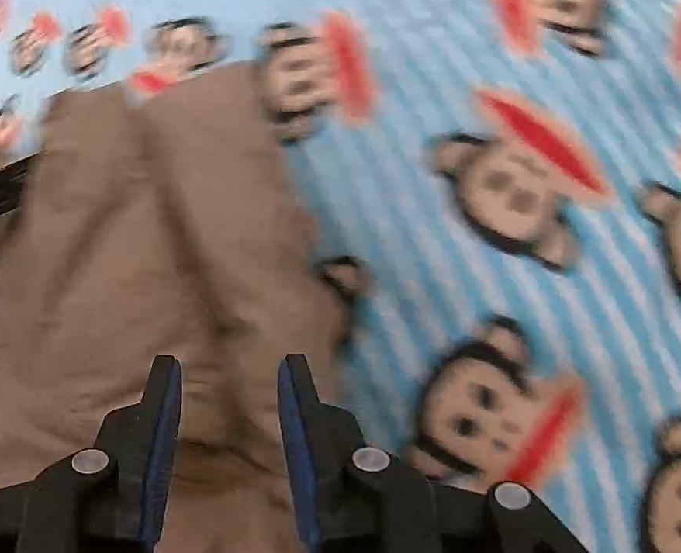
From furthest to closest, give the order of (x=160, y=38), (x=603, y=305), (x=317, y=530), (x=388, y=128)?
(x=160, y=38) → (x=388, y=128) → (x=603, y=305) → (x=317, y=530)

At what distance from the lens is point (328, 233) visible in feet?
0.744

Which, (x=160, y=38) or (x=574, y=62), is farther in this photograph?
(x=160, y=38)

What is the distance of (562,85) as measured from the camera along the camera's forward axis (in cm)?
20.0

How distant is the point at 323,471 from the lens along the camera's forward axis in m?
0.083

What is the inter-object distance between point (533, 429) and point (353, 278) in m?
0.107

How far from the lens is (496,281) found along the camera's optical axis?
200 mm

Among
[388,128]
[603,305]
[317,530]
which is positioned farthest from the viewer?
[388,128]

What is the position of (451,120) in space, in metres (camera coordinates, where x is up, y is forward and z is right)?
(0.072, 0.216, 0.056)

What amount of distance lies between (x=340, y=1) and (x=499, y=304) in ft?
0.612

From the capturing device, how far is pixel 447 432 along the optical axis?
19.5 centimetres

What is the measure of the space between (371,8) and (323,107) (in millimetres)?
67

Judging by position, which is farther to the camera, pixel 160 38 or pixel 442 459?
pixel 160 38

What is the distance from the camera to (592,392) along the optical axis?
18.0 cm

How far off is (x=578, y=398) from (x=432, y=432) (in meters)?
0.066

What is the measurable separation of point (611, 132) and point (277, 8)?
204 mm

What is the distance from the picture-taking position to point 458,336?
0.201 meters

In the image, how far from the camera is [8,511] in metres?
0.061

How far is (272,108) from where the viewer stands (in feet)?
0.813

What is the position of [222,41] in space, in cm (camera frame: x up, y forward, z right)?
(15.0, 26.9, -6.9)

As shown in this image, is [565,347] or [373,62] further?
[373,62]

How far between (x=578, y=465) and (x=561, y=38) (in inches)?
7.74

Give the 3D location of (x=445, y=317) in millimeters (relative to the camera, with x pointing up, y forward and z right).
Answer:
(-18, 204, 46)
